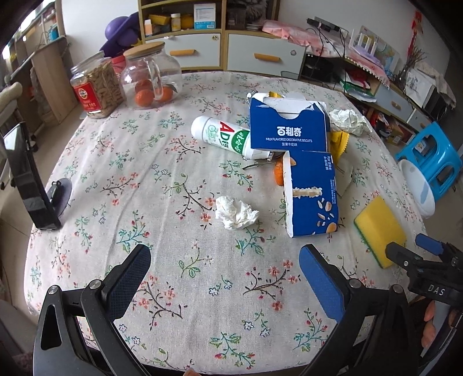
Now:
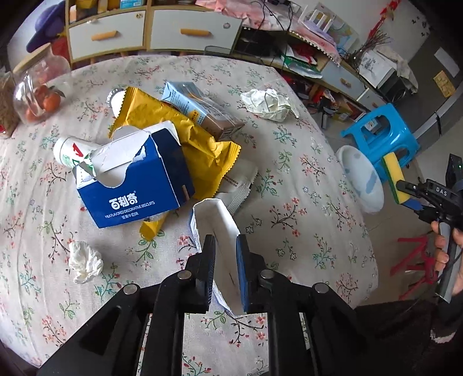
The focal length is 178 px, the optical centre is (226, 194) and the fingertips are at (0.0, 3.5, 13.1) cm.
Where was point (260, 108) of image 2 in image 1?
[346, 124]
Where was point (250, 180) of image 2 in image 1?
[350, 172]
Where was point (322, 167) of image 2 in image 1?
[390, 172]
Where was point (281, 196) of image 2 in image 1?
[368, 188]
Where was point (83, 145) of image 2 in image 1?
[231, 125]
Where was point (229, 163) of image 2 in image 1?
[342, 147]
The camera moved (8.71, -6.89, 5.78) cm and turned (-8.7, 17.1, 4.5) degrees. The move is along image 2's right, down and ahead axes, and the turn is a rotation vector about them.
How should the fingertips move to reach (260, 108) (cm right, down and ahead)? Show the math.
Match in image 1: (346, 124)
Lens distortion: too large to triangulate
Depth by eye ≈ 25.9 cm
Right of the camera ≈ 5.6 cm
Down from the camera ≈ -13.9 cm
Offset = (right, down, depth) - fingertips = (5.6, -13.9, 25.9) - (0.0, 3.5, 13.1) = (5.6, -17.4, 12.8) cm
Would closing now pinch that exact spot? no
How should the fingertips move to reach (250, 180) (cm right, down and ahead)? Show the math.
Match in image 1: (350, 172)
Lens distortion: too large to triangulate
Depth by eye ≈ 20.6 cm
Right of the camera = (x - centre x) * depth / focal length = (250 - 226) * 20.6 / 178 = 2.8 cm
Down from the camera = (y - centre y) * depth / focal length = (180 - 194) * 20.6 / 178 = -1.6 cm
Offset = (right, down, depth) - fingertips = (2.8, -1.6, 20.6) - (0.0, 3.5, 13.1) = (2.8, -5.1, 7.5) cm
Would closing now pinch that exact spot? no
